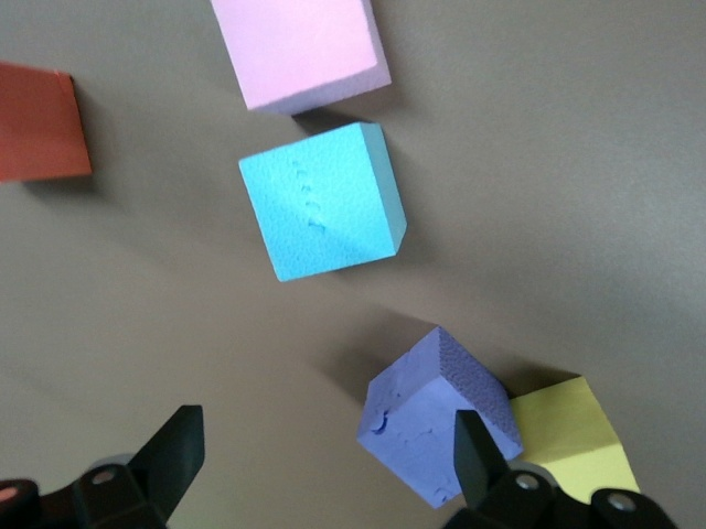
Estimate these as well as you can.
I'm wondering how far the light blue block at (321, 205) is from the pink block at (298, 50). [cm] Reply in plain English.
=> I'd say 6.4 cm.
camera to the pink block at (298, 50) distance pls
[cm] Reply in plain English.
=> Depth: 17.3 cm.
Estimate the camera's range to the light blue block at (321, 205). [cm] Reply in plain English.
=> I'd estimate 19.1 cm.
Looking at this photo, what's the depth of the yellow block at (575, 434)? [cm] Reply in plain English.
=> Its depth is about 22.1 cm.
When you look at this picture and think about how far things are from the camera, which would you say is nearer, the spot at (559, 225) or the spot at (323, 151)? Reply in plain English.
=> The spot at (323, 151) is closer.
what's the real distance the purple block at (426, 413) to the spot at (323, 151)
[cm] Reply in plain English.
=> I get 13.7 cm.
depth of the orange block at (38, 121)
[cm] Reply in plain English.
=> It's 23.6 cm away.
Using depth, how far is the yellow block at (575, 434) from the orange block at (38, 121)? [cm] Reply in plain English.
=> Roughly 33.7 cm in a straight line.
